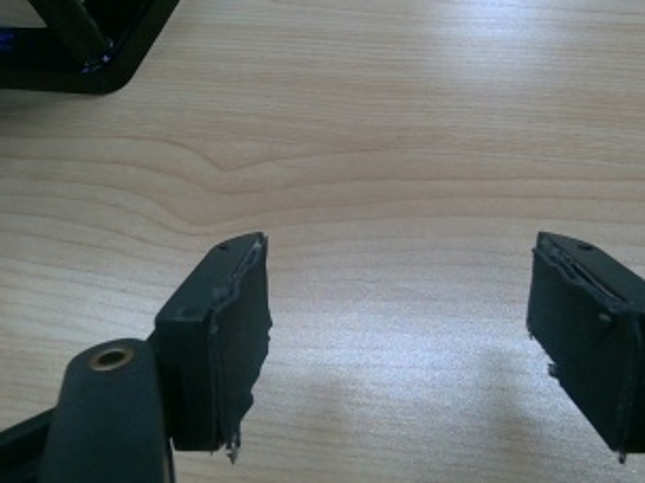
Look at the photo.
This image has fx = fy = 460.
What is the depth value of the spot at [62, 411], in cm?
approx. 6.0 cm
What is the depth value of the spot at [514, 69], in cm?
approx. 18.4 cm
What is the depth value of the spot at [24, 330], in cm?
approx. 16.6 cm
